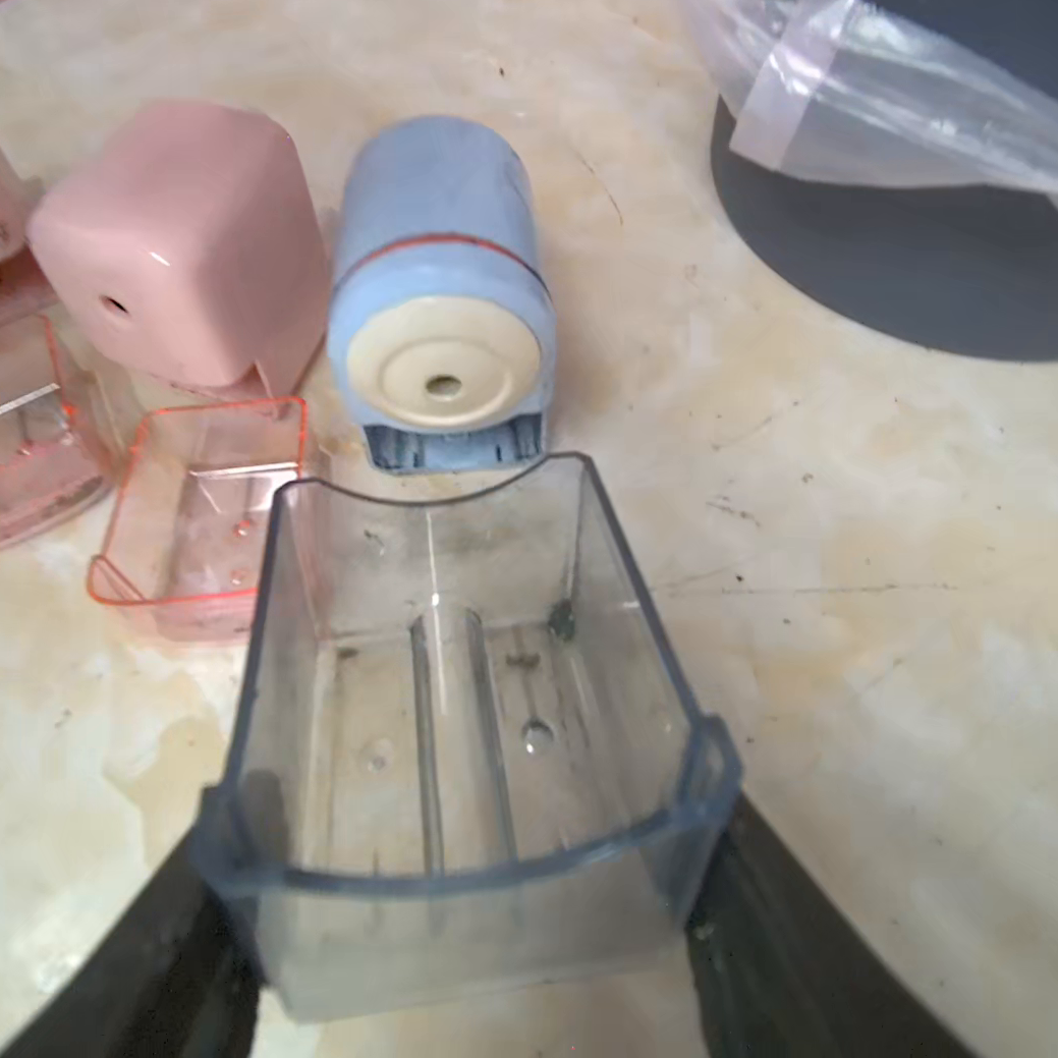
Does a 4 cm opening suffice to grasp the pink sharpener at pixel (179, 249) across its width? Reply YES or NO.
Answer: NO
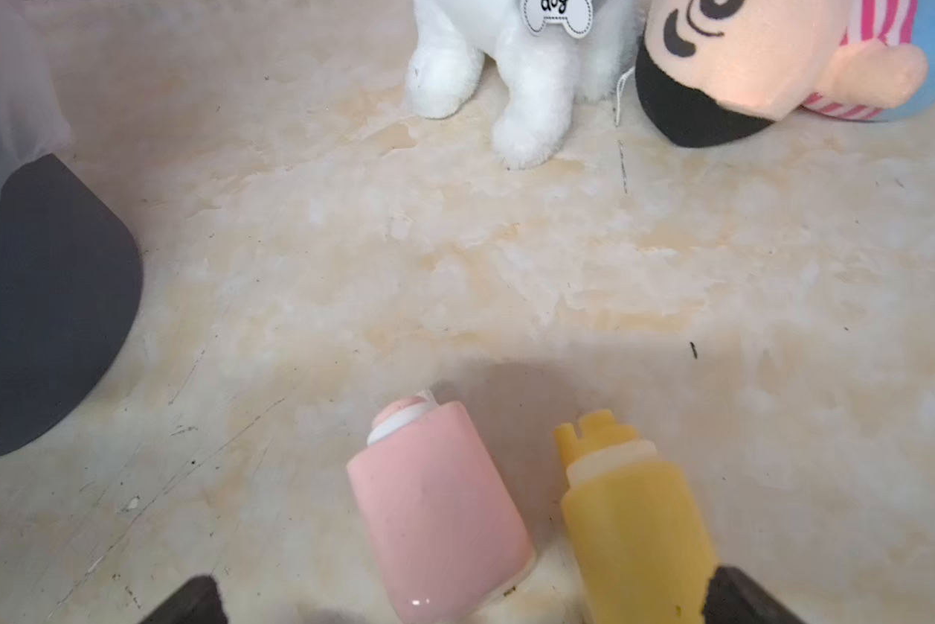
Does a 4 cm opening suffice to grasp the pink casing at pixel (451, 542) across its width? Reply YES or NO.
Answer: NO
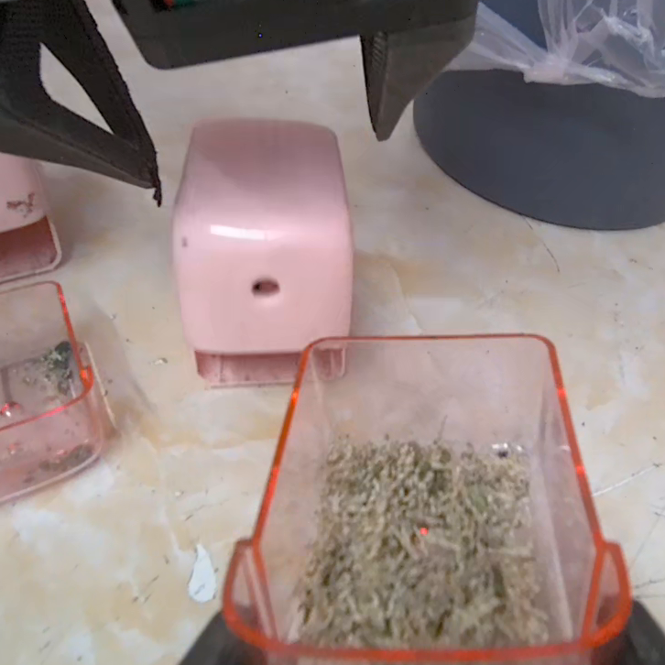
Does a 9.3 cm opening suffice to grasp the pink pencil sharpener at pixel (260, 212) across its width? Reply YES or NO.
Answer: YES
